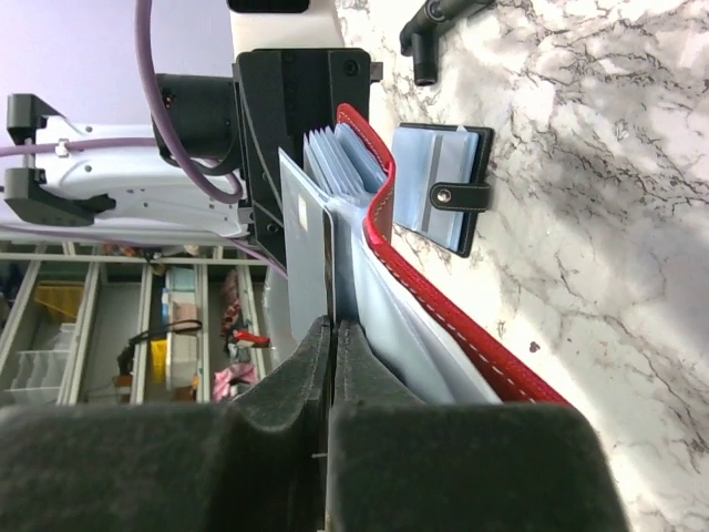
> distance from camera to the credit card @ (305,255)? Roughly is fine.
approx. 15 cm
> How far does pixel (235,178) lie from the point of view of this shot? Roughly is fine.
approx. 34 cm
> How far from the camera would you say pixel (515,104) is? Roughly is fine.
approx. 31 cm
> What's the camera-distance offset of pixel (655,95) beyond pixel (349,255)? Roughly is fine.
approx. 9 cm
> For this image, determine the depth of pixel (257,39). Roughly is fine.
approx. 22 cm
